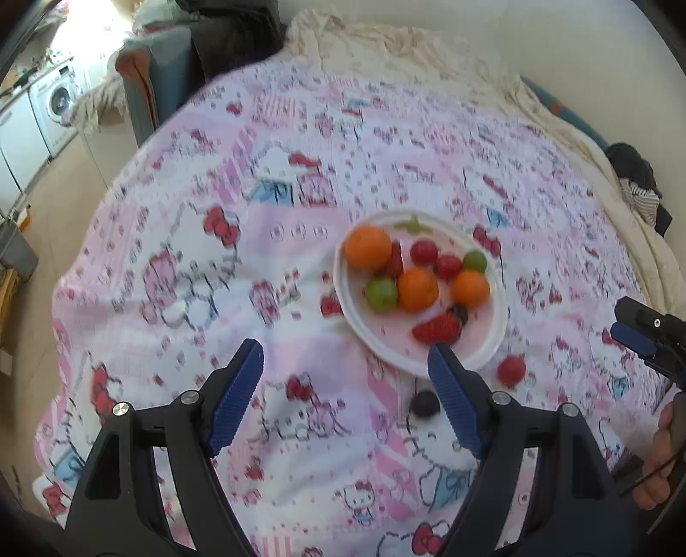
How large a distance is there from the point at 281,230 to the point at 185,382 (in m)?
0.176

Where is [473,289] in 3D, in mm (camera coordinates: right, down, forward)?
(133, 15, 250)

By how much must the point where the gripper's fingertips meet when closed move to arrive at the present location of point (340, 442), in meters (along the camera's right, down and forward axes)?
(-0.003, 0.095, 0.046)

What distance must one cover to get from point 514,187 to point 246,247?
1.594 ft

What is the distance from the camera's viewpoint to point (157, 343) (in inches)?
6.63

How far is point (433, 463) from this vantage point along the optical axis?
0.167 m

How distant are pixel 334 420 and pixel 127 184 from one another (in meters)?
0.342

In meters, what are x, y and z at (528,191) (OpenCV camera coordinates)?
(0.375, -0.171, 0.426)

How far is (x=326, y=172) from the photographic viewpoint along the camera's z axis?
32.4 cm

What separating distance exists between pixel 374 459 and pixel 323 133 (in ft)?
1.422

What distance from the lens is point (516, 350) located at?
9.80 inches

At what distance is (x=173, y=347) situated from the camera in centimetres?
17.1

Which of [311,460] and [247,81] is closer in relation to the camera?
[311,460]

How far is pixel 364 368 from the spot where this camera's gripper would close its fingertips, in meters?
0.095

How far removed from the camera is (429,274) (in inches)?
9.70

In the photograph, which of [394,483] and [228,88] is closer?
[394,483]

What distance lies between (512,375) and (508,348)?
46 mm

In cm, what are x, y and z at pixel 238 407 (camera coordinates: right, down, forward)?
(-3.8, 4.7, 8.0)

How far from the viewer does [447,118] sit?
517mm

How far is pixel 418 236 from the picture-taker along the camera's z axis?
31.1cm

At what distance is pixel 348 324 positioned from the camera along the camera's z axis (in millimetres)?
229

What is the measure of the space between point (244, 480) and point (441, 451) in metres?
0.161

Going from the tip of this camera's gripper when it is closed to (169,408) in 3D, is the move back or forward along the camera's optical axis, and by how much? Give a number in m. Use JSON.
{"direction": "back", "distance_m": 0.070}

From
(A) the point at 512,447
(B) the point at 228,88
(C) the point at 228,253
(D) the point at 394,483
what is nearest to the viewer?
(A) the point at 512,447

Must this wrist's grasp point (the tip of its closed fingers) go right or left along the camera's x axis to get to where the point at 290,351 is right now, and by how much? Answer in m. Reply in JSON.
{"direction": "left", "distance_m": 0.044}

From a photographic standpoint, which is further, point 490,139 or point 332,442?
point 490,139

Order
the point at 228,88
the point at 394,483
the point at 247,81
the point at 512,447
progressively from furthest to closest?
1. the point at 247,81
2. the point at 228,88
3. the point at 394,483
4. the point at 512,447
